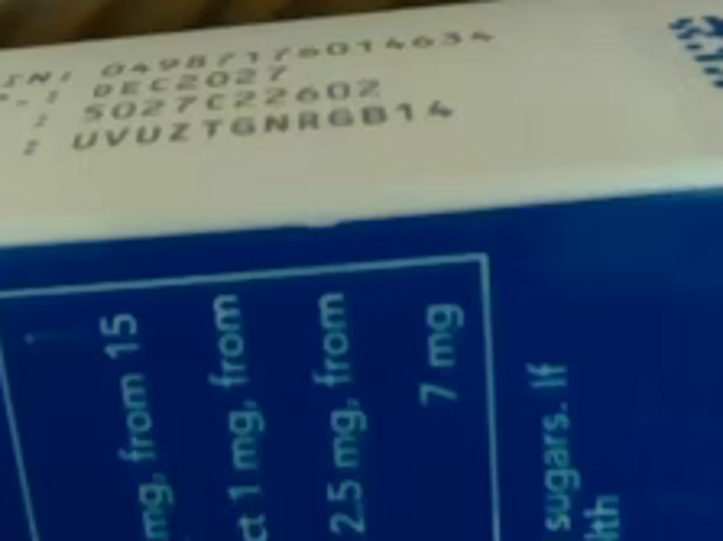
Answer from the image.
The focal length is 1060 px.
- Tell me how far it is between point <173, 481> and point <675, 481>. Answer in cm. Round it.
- Estimated: 3 cm.
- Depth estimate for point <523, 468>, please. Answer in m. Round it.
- 0.06 m, roughly.
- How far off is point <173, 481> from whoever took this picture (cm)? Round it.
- 6 cm, roughly.
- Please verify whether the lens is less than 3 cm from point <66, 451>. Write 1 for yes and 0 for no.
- 0
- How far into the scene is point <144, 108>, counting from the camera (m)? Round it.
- 0.06 m or so.
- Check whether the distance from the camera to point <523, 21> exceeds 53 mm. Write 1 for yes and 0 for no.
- 1
